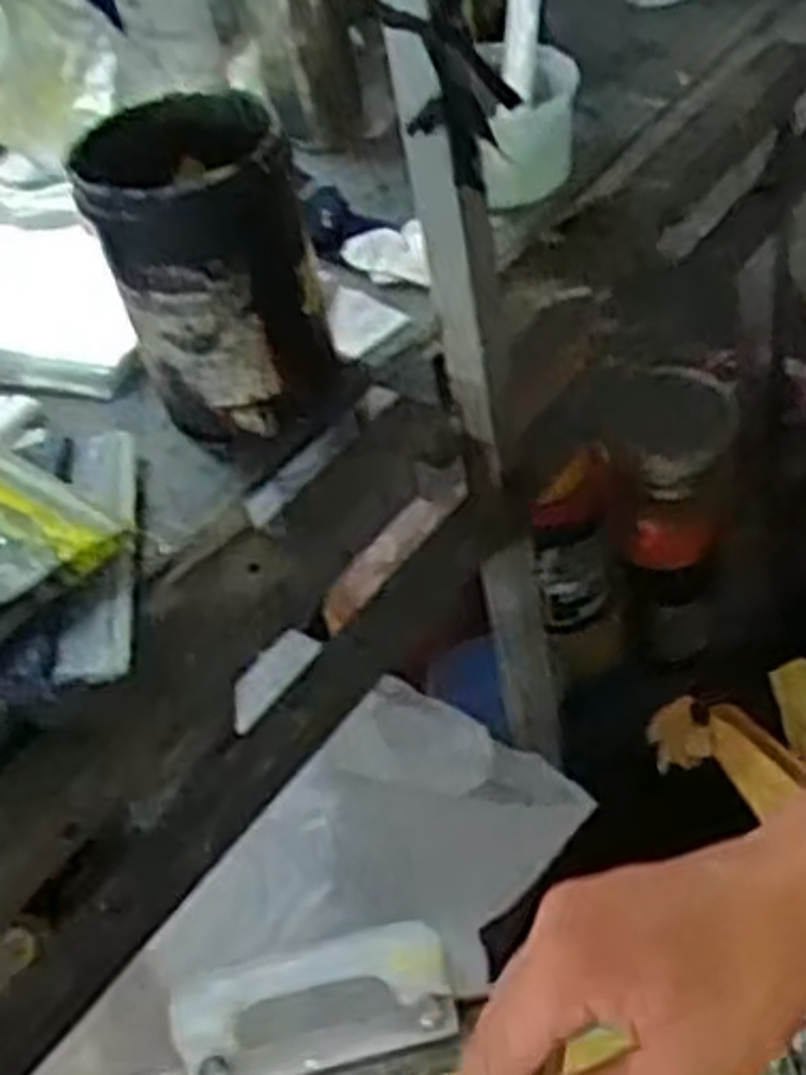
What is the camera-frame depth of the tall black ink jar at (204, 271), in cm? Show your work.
Edge pixels: (150, 99), (291, 431)
Actual span parallel to the image plane ≈ 18.8 cm
Span in pixels = √((291 − 150)² + (431 − 99)²) = 361 px
Focal length ≈ 1300 px
Distance = focal length × actual span ÷ span in pixels = 1300 × 18.8 ÷ 361 = 67.7 cm
